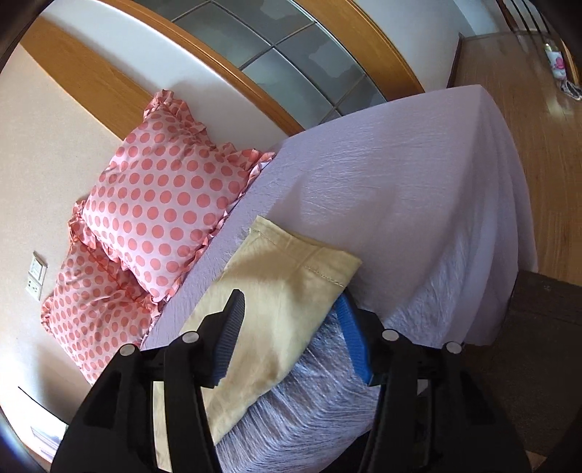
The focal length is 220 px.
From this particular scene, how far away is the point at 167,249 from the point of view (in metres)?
0.417

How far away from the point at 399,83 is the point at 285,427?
1.666 meters

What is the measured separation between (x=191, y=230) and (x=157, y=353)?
15.46 inches

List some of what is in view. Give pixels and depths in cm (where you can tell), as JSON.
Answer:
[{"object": "bed sheet", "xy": [418, 204], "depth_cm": 12.0}, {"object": "stacked leg hems", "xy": [291, 287]}]

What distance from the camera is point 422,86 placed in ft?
3.481

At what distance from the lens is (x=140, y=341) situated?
0.434m

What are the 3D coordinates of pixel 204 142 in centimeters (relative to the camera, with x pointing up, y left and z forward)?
(25.6, 23.3, 54.0)

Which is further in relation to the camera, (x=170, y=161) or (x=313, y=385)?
(x=170, y=161)

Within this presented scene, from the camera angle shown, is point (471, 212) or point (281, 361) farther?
point (281, 361)

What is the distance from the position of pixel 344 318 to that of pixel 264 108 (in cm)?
72.6

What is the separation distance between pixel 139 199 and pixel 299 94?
0.999 metres

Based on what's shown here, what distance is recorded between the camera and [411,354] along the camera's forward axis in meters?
0.063

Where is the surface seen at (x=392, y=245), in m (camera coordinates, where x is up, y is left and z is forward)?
(-0.005, -0.059, 0.120)

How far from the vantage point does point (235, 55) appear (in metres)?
0.820

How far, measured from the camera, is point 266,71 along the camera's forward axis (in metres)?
0.913

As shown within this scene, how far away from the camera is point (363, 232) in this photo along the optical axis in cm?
14.4

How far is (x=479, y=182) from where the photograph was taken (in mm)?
93
